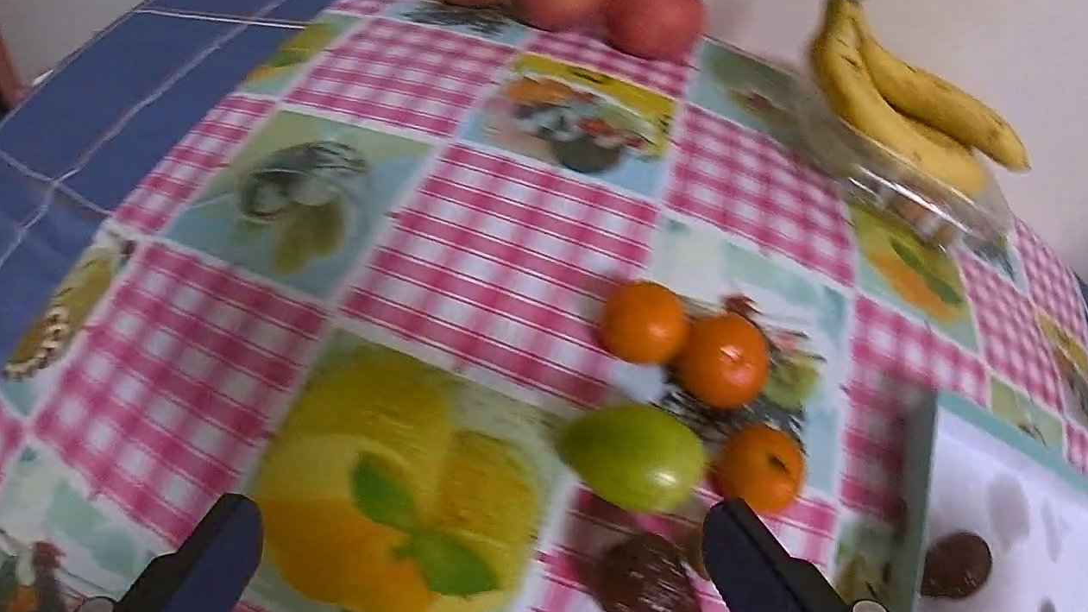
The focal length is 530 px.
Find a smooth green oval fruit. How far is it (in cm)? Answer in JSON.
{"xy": [629, 453], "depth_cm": 17.2}
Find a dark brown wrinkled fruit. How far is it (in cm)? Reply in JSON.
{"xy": [643, 589], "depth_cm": 15.2}
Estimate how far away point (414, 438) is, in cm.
20.3
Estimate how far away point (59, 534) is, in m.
0.17
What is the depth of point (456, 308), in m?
0.23
